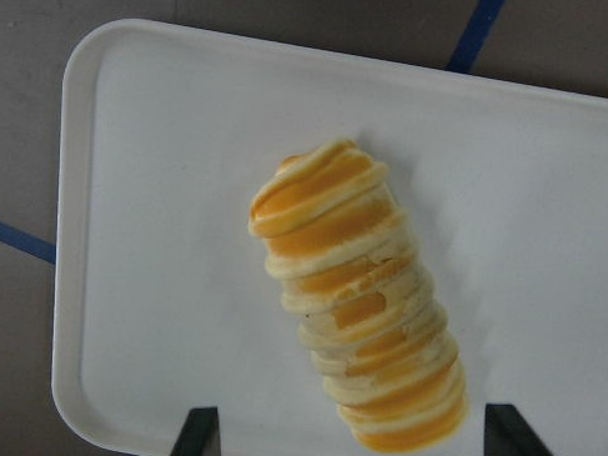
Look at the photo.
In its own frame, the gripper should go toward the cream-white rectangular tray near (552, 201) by 3.9 in to the right and 2.1 in up.
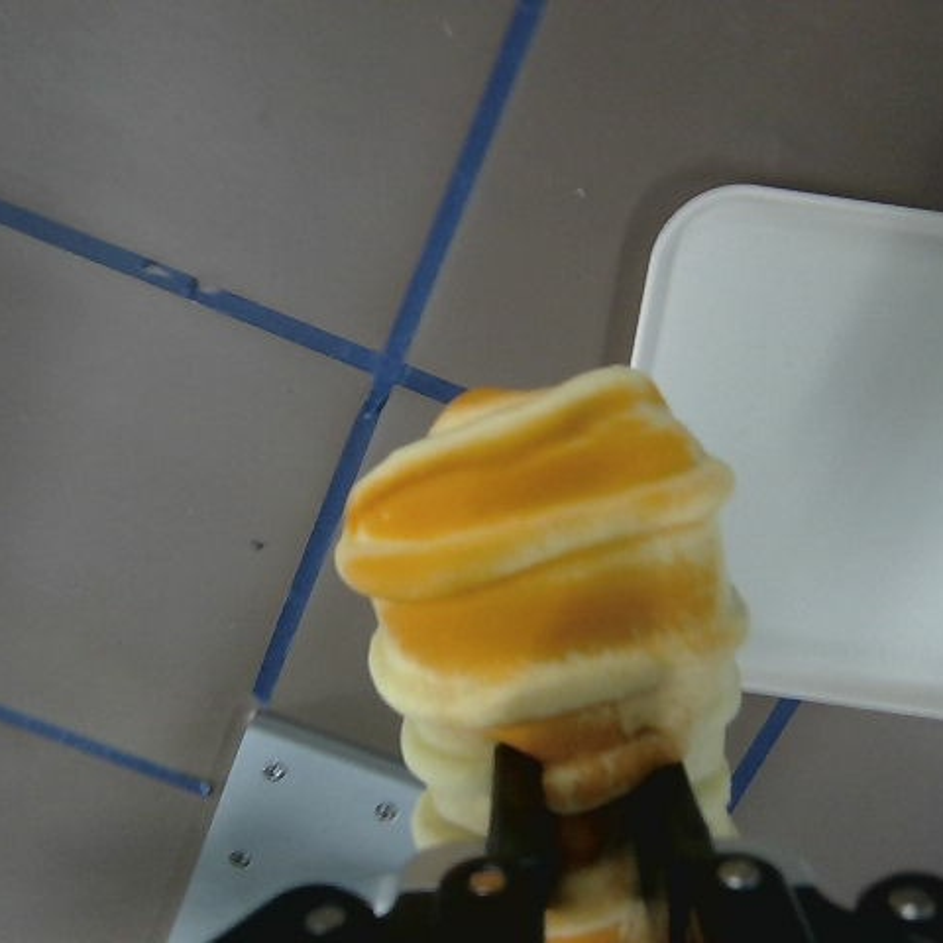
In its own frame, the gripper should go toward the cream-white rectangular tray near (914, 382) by 6.0 in to the right and 2.8 in up.
